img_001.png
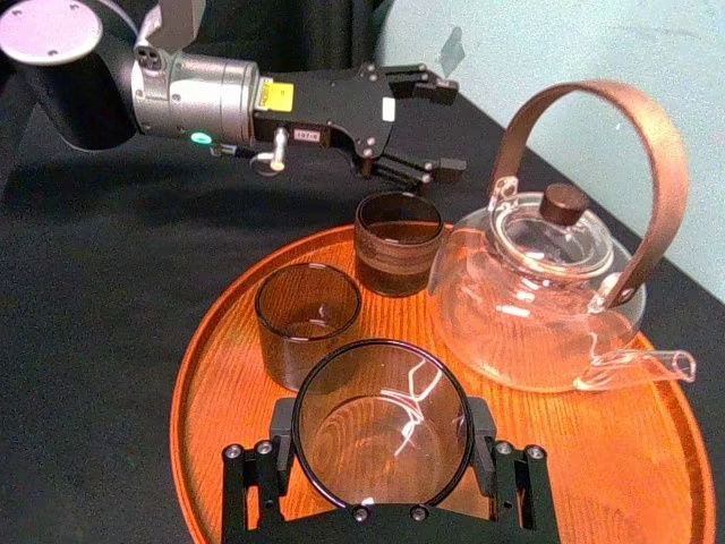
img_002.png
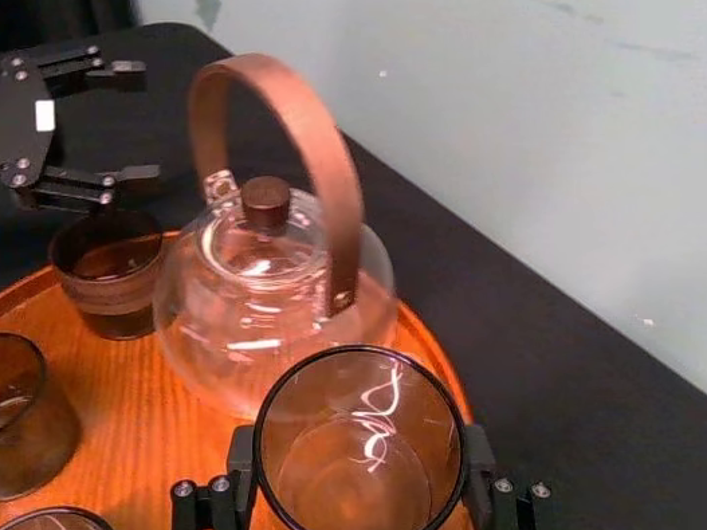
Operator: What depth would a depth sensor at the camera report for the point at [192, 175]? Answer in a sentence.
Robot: The distance from the camera to the point at [192, 175] is 48.9 cm.
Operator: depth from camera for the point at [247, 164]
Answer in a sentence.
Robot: The estimated depth of the point at [247, 164] from the camera is 50.8 cm.
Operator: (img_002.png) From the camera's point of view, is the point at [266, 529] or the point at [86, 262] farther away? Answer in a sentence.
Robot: Of the point at [86, 262] and the point at [266, 529], the one with the larger depth is the point at [86, 262].
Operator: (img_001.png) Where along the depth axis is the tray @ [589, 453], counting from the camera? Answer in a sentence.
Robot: The scene depth at the tray @ [589, 453] is 27.6 cm.
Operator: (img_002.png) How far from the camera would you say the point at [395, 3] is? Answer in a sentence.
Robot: The point at [395, 3] has a depth from the camera of 43.7 cm.
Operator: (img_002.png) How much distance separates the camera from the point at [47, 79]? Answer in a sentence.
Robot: Along the camera's viewing axis, the point at [47, 79] is 30.7 cm out.
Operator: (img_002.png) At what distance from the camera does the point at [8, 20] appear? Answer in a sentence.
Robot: The distance from the camera to the point at [8, 20] is 83.3 cm.
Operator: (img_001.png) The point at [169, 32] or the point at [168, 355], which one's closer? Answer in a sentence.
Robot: Of the point at [168, 355] and the point at [169, 32], nearest the camera position is the point at [169, 32].
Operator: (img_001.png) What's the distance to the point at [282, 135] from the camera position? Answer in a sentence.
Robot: The point at [282, 135] is at a depth of 30.6 cm.
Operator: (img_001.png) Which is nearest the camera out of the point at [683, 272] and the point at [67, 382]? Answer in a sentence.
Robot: Of the point at [683, 272] and the point at [67, 382], nearest the camera position is the point at [67, 382].
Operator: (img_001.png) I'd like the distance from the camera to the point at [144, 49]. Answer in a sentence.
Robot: The picture puts the point at [144, 49] at a depth of 27.0 cm.
